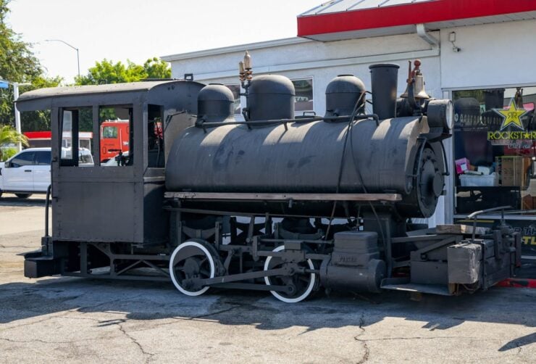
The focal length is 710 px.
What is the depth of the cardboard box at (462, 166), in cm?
1181.2
